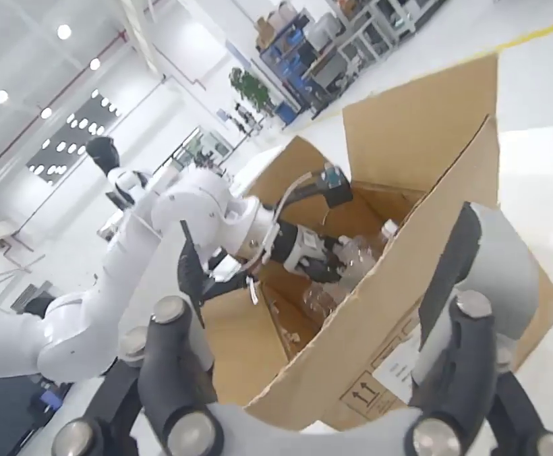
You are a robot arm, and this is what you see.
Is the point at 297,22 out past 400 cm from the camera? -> yes
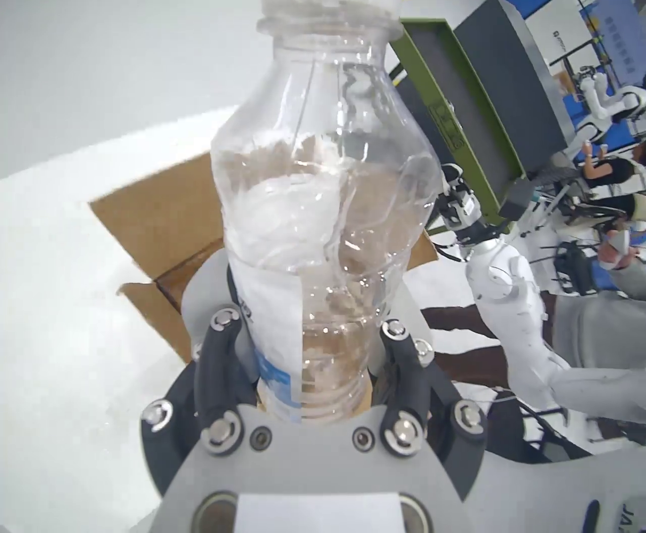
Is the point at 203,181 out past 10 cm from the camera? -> yes
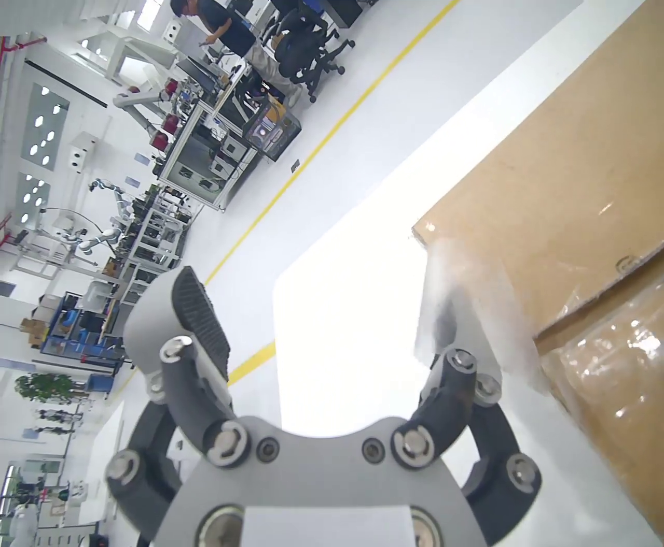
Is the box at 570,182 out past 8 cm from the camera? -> yes
